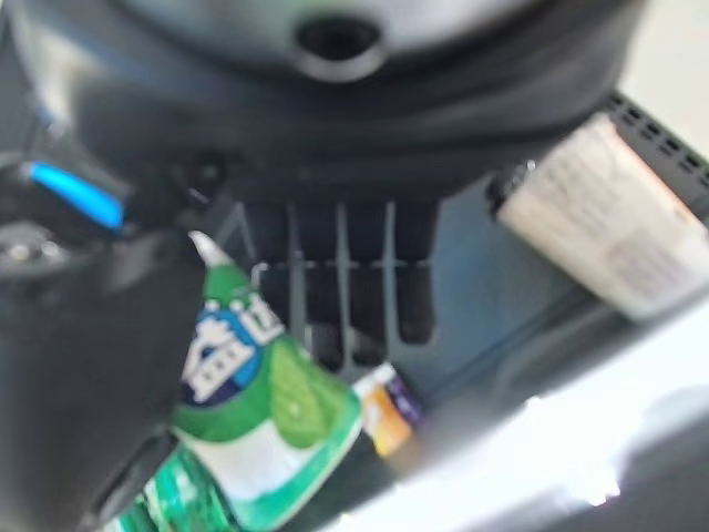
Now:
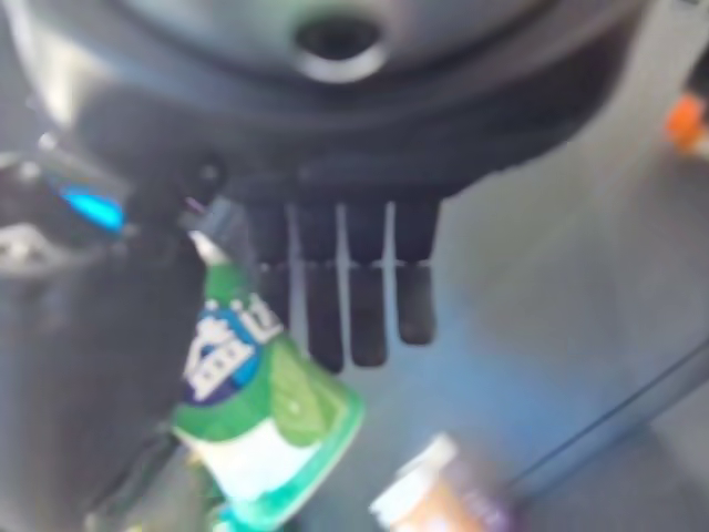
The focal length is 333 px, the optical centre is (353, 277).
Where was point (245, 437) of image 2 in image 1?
moved
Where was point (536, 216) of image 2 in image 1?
[470, 230]
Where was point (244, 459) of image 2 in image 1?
moved
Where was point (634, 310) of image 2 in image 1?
[518, 295]
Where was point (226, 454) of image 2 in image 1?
moved
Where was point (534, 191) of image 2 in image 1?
[471, 213]
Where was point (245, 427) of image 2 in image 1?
moved
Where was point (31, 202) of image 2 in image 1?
on the gripper
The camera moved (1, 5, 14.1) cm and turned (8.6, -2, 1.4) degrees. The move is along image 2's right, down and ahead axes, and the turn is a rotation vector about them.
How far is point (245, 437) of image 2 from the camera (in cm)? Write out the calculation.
Match in image 1: it moved, so can't triangulate
Depth ≈ 8.3 cm
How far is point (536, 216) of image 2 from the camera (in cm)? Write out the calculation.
Match in image 1: (470, 230)
Lens distortion: small
Corrected for the turn = (470, 230) rotated by (-8.6, 2, -1.4) degrees = (481, 277)
Parallax in y = 277 − 216 = 61 px
Pixels from centre = 277 − 277 = 0 px
Depth = (focal length × move down − pixels from centre × move ahead) ÷ parallax = (333 × 5 − 0 × 14.1) ÷ 61 = (1665 − 0) ÷ 61 = 1665 ÷ 61 = 27.3 cm
